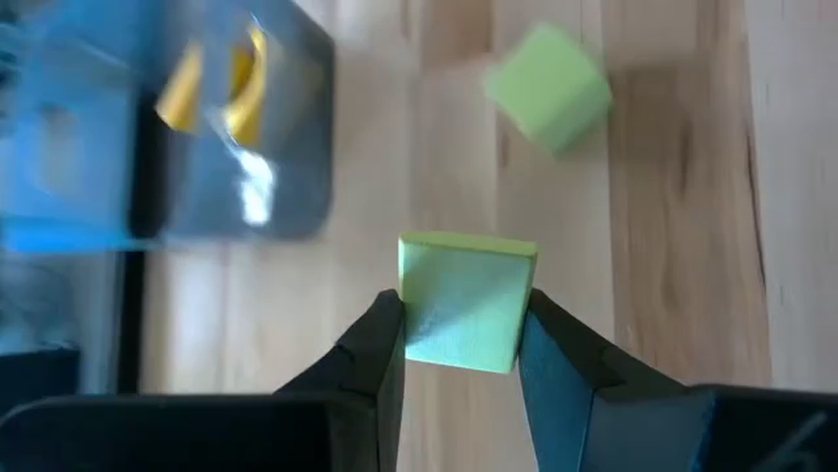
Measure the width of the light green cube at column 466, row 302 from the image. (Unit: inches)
1.1 in

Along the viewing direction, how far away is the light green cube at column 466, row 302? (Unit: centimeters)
9.3 cm

